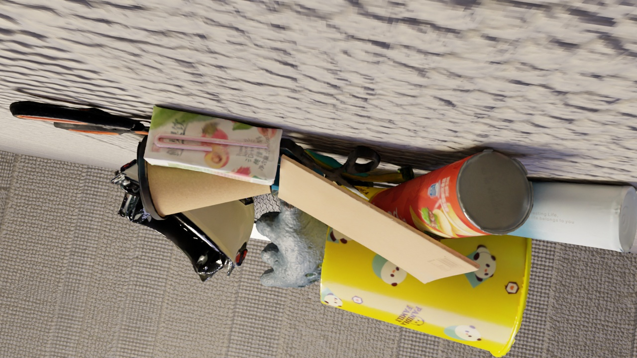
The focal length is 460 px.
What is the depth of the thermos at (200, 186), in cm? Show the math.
Edge pixels: (139, 142), (269, 192)
Real size across the line of sight ≈ 15.0 cm
Size in pixels = √((269 − 139)² + (192 − 142)²) = 139 px
Depth = focal length × real size ÷ size in pixels = 460 × 15.0 ÷ 139 = 49.6 cm
